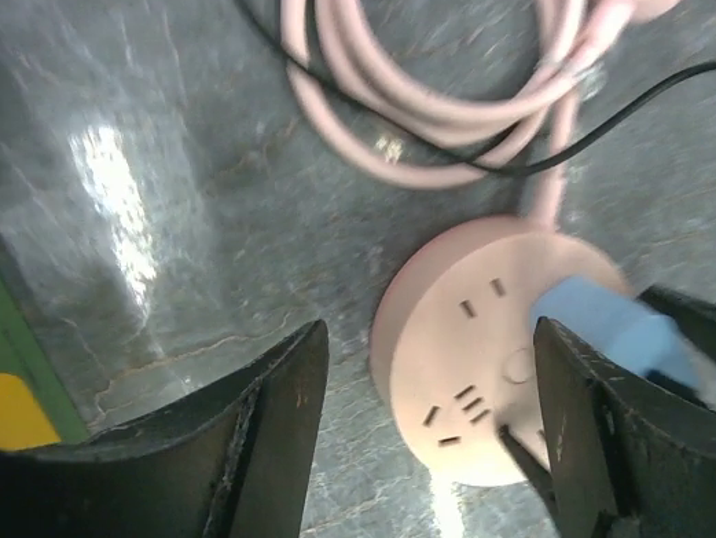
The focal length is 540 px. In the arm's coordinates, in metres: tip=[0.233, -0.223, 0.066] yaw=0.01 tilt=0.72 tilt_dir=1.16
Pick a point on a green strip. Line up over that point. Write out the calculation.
Green strip: at (14, 348)
Where the gripper would land: (393, 298)
Gap right in the image: about -0.111 m
Gap up in the image: about -0.005 m
Image right, in the arm's axes = (cos(yaw), sin(yaw)) = (cos(0.01), sin(0.01)) = (1.000, 0.010)
Image up, in the arm's axes = (-sin(yaw), cos(yaw)) = (-0.010, 1.000)
Move = gap right * image right + gap up * image up = -0.111 * (1.000, 0.010) + (-0.005) * (-0.010, 1.000) = (-0.111, -0.006) m
Goal = tip + move = (0.233, -0.223) + (-0.111, -0.006) = (0.122, -0.229) m
Distance to move = sqrt((-0.111)^2 + (-0.006)^2) = 0.111 m
Lined up before the move (within 0.02 m)? 0.111 >= 0.02, so no
